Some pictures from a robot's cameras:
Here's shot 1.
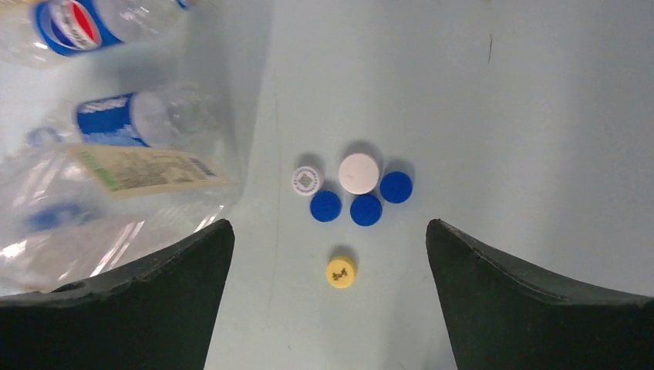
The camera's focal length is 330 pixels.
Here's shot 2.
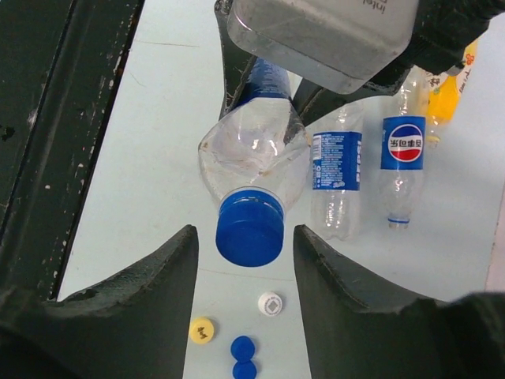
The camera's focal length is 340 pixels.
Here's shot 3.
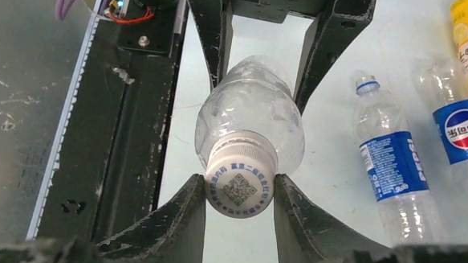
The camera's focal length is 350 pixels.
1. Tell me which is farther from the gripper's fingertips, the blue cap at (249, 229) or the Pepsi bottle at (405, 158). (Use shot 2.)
the Pepsi bottle
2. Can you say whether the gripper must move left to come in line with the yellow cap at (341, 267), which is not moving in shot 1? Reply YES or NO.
NO
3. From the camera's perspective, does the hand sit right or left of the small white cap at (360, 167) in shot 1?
left
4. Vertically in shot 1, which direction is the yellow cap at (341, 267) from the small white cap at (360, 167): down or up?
down
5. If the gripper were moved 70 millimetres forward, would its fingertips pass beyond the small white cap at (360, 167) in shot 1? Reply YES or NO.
NO
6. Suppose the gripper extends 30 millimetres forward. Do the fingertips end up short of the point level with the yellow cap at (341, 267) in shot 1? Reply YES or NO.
YES
